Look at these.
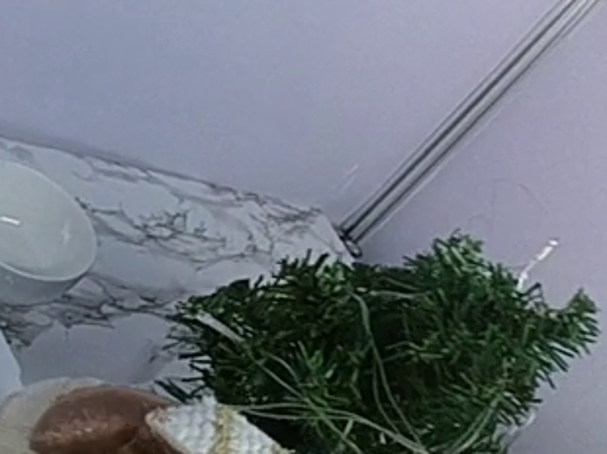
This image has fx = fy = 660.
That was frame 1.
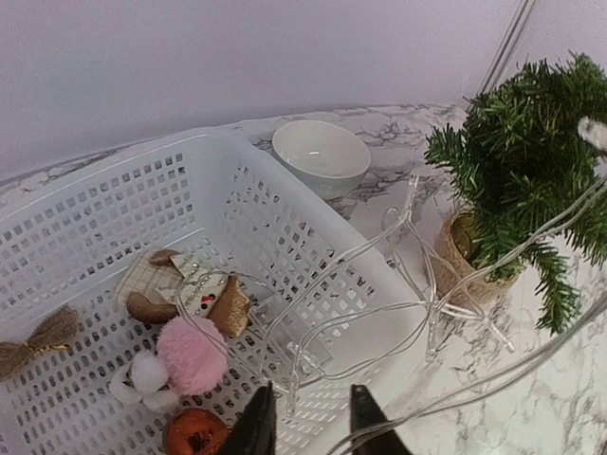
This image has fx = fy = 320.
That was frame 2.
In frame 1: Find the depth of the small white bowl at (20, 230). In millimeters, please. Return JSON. {"result_mm": 477}
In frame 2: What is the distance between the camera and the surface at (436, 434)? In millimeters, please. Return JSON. {"result_mm": 236}
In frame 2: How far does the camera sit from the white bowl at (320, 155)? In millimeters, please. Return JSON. {"result_mm": 410}
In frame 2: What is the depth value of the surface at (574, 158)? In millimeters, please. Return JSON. {"result_mm": 166}
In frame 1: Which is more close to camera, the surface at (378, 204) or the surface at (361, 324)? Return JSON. {"result": "surface at (361, 324)"}
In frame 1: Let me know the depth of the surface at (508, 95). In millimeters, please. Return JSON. {"result_mm": 949}
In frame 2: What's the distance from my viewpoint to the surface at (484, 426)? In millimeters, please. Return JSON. {"result_mm": 244}
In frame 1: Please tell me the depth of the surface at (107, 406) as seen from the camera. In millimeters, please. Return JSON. {"result_mm": 128}
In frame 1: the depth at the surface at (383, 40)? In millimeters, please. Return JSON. {"result_mm": 781}
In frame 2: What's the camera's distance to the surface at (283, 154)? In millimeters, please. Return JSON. {"result_mm": 375}
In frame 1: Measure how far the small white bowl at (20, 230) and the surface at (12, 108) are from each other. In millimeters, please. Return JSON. {"result_mm": 175}
